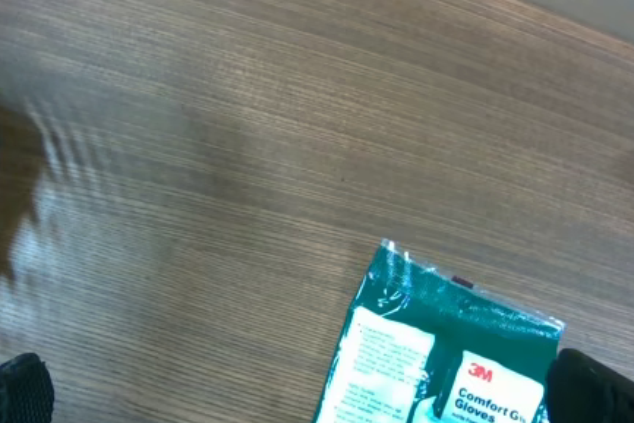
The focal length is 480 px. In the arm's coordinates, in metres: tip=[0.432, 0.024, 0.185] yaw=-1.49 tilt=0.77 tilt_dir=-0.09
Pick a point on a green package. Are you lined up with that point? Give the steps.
Green package: pixel (431, 403)
Spot straight below the gripper: (242, 365)
Gap right in the picture ≈ 0.112 m
Gap up in the picture ≈ -0.020 m
Picture right, in the arm's axes = (cos(yaw), sin(yaw)) = (cos(-1.49), sin(-1.49)) = (0.081, -0.997)
Picture up, in the arm's axes = (-sin(yaw), cos(yaw)) = (0.997, 0.081)
Move = gap right × picture right + gap up × picture up = 0.112 × (0.081, -0.997) + (-0.020) × (0.997, 0.081) = (-0.011, -0.113) m
Target = tip + move = (0.432, 0.024) + (-0.011, -0.113) = (0.421, -0.089) m
Length of the move = √((-0.011)² + (-0.113)²) = 0.114 m
Lined up (within 0.02 m)? 0.114 ≥ 0.02, so no
